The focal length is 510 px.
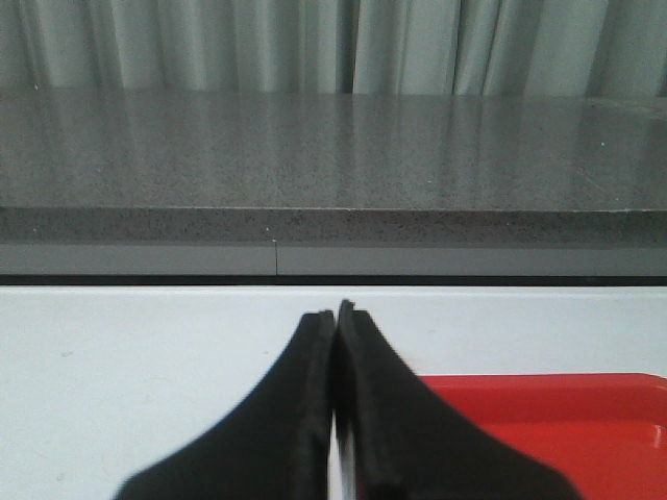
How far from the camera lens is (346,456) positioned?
0.090m

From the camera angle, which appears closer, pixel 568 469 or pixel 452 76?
pixel 568 469

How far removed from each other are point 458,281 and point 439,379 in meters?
0.210

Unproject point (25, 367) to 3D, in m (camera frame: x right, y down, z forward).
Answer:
(-0.272, 0.124, 0.454)

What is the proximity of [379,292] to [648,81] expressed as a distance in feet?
3.192

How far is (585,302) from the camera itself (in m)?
0.560

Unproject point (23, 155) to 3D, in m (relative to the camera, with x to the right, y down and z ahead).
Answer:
(-0.413, -0.095, 0.685)

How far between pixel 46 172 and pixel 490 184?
53.8 centimetres

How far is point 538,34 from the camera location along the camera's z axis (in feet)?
3.696

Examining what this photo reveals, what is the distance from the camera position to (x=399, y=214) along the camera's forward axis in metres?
0.544

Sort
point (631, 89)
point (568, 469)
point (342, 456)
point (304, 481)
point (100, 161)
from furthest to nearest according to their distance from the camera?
point (631, 89) > point (100, 161) > point (568, 469) > point (342, 456) > point (304, 481)

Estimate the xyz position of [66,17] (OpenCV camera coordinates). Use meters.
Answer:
(-0.545, -0.426, 1.046)

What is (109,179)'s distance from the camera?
1.999 ft

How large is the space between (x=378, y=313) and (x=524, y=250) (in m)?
0.184

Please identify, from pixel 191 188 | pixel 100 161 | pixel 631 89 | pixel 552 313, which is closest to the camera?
pixel 552 313

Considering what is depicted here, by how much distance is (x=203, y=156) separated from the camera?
2.285 ft

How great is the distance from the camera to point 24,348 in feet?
1.566

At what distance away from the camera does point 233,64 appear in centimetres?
112.8

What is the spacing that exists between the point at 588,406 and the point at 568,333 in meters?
0.121

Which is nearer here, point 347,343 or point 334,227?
point 347,343

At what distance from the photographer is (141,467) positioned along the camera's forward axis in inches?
14.31

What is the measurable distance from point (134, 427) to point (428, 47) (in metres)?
0.961

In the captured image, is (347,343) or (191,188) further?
(191,188)
